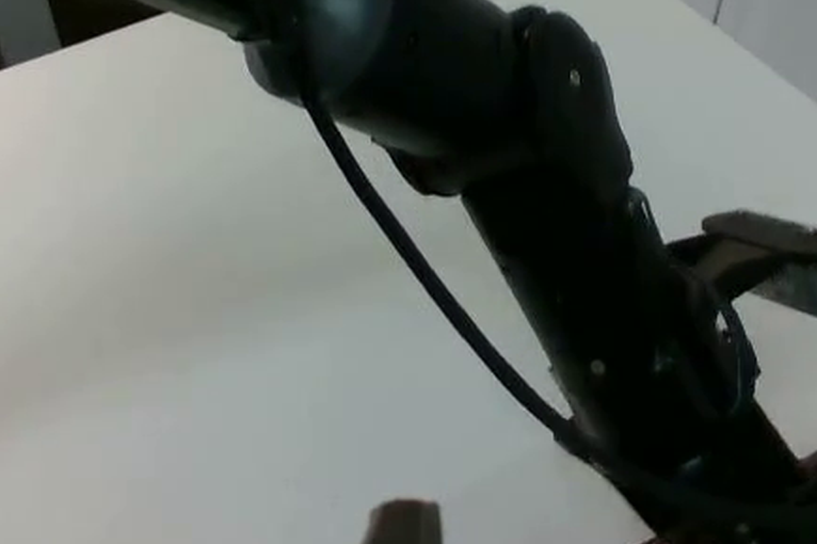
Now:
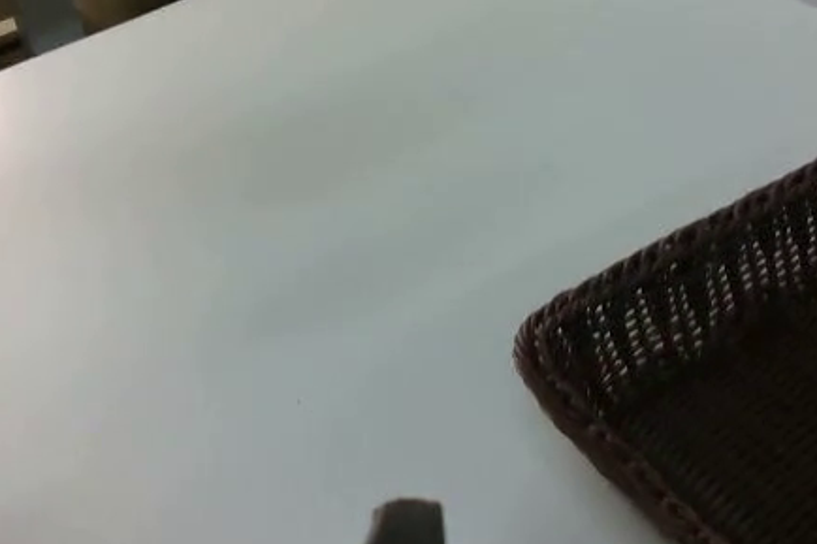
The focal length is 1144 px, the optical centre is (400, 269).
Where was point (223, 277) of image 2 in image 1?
[140, 451]
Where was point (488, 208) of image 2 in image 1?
[459, 384]
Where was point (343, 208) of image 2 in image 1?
[292, 362]
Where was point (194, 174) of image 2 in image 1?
[124, 290]
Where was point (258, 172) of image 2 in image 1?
[199, 296]
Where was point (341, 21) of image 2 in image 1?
hidden
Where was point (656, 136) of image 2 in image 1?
hidden
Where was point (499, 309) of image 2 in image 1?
[457, 541]
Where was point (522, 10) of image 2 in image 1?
hidden
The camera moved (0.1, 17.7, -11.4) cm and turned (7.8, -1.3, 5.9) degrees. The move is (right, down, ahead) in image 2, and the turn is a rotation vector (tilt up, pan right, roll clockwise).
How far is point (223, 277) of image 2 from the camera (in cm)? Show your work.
In image 1: (140, 451)
Lens distortion: small
With the camera's turn undone = (140, 451) rotated by (-7.8, 1.3, -5.9) degrees = (188, 639)
Shift in y = 639 − 277 = 362 px
Pixels from centre = 639 − 269 = 370 px
Depth = (focal length × move down − pixels from centre × move ahead) / shift = (1144 × 17.7 − 370 × (-11.4)) / 362 = (20248.8 − (-4218)) / 362 = 24466.8 / 362 = 67.6 cm
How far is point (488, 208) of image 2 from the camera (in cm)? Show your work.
In image 1: (459, 384)
Lens distortion: small
With the camera's turn undone = (459, 384) rotated by (-7.8, 1.3, -5.9) degrees = (507, 536)
Shift in y = 536 − 208 = 328 px
Pixels from centre = 536 − 269 = 267 px
Depth = (focal length × move down − pixels from centre × move ahead) / shift = (1144 × 17.7 − 267 × (-11.4)) / 328 = (20248.8 − (-3043.8)) / 328 = 23292.6 / 328 = 71.0 cm
